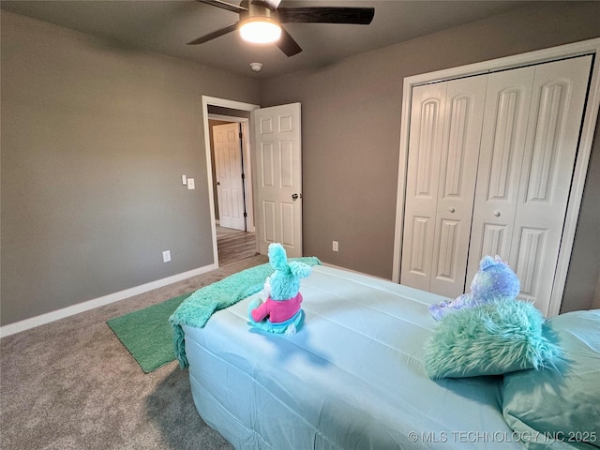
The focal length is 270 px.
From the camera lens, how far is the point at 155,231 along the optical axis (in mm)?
3008

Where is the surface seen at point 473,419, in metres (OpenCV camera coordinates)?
(0.48, 0.54, 0.75)

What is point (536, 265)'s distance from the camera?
7.32 ft

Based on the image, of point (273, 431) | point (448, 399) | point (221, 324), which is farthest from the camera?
point (221, 324)

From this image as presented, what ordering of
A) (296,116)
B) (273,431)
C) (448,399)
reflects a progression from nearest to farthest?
1. (448,399)
2. (273,431)
3. (296,116)

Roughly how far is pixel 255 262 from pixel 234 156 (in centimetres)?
258

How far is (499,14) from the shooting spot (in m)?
2.11

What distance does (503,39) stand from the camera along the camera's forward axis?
2.13 metres

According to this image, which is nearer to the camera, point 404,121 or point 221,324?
point 221,324

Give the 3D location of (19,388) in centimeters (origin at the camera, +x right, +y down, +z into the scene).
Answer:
(-172, 100, 167)

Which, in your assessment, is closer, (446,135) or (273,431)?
(273,431)

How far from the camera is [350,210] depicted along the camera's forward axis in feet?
10.5

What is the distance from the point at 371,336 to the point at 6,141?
9.64 feet

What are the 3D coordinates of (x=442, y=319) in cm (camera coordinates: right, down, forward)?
(57, 37, 109)

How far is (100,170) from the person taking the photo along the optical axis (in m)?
2.58

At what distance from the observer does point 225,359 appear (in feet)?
3.94

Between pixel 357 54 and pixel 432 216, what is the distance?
1832 mm

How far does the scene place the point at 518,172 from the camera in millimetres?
2199

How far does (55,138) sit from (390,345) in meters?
2.97

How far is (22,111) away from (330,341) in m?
2.87

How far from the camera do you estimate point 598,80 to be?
1.85 metres

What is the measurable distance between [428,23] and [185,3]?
1.90 metres
